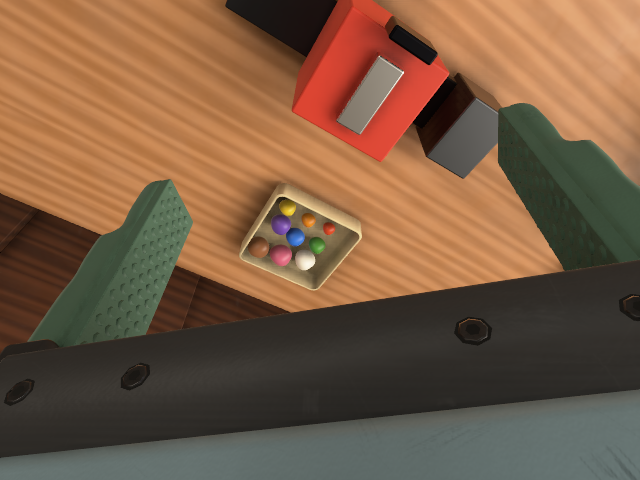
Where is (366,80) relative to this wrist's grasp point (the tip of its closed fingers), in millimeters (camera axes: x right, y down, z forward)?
(31, -95, 174)

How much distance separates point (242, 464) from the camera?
51 mm

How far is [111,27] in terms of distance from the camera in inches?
16.61

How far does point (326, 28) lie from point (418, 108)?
10.9cm

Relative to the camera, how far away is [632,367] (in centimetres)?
5.0

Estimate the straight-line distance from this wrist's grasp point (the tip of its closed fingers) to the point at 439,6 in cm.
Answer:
33.6

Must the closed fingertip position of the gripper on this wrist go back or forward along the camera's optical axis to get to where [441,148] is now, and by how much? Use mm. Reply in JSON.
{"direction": "forward", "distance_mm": 267}

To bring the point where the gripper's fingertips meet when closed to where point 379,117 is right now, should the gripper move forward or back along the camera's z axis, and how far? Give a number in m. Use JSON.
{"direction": "forward", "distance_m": 0.202}

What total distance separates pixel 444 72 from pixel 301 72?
0.134m

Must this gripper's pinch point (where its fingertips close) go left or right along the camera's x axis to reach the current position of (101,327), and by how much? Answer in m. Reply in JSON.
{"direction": "left", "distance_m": 0.057}

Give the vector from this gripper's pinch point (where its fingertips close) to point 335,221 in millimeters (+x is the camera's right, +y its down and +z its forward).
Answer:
(15, 2, 374)

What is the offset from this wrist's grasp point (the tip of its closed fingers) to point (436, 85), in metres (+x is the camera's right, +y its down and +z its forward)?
(0.086, -0.095, 0.185)

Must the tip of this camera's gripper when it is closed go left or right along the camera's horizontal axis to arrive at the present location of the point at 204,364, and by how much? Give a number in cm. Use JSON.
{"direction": "left", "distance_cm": 2.1}

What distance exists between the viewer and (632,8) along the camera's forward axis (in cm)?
40.2

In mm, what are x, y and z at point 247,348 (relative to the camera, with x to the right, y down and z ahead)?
(-11, 16, 66)

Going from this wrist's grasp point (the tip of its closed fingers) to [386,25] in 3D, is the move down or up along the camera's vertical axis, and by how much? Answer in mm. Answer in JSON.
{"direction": "up", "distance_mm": 126}

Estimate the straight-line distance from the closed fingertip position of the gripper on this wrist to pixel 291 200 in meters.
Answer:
0.392

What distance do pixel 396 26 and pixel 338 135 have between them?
0.333 feet

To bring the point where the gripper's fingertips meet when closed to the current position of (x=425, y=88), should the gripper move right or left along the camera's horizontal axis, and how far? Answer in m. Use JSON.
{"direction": "right", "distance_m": 0.078}

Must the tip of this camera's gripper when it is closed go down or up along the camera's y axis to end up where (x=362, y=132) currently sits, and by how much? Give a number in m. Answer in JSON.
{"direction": "up", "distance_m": 0.065}
